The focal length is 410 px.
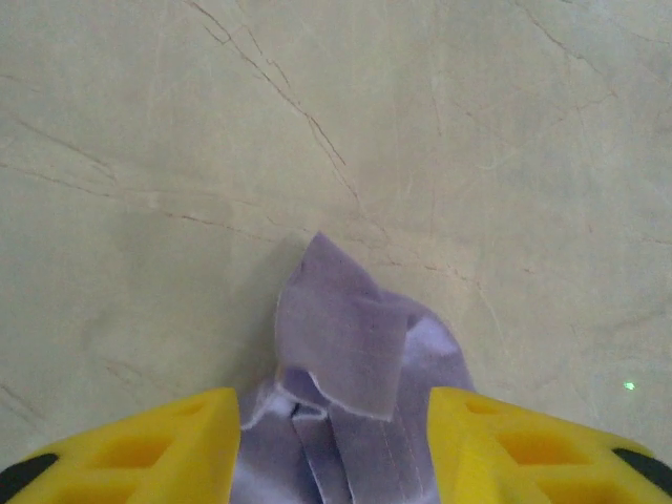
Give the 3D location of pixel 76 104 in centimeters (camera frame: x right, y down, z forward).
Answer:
(-6.7, -3.9, 10.7)

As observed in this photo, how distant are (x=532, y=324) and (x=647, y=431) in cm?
8.8

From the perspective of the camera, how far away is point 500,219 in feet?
0.506

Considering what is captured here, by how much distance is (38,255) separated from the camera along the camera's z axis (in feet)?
0.347

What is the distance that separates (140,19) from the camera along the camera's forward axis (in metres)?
0.111

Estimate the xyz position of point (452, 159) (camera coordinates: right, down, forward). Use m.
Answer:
(0.043, -0.033, 0.146)

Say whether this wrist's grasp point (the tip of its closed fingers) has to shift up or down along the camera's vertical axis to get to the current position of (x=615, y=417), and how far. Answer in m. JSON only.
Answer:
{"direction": "down", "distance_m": 0.037}

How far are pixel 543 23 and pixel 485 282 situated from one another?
0.336ft

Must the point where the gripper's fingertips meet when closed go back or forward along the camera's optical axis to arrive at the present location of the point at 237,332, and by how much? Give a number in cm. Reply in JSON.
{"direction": "forward", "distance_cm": 3.1}

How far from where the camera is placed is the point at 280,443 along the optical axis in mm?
124

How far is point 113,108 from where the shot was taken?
11.0cm

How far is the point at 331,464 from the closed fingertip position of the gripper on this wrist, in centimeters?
4.2

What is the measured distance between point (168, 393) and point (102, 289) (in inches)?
1.37

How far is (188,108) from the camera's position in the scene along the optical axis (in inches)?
4.57

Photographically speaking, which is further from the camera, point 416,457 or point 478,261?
point 478,261

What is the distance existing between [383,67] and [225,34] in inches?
2.01

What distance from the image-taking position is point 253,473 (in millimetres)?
121

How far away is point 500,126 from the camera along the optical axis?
15.2 cm

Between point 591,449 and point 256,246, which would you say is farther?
point 256,246

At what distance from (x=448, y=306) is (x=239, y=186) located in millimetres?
84

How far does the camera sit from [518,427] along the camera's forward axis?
71mm

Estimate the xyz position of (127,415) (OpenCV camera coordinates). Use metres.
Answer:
(-0.057, 0.045, 0.114)

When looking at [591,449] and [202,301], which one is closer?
[591,449]

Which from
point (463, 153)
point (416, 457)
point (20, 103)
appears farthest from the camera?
point (463, 153)

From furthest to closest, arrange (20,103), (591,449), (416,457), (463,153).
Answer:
(463,153), (416,457), (20,103), (591,449)

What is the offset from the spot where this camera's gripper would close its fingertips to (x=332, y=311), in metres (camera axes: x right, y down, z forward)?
(0.000, -0.019, 0.025)

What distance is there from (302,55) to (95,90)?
6.0cm
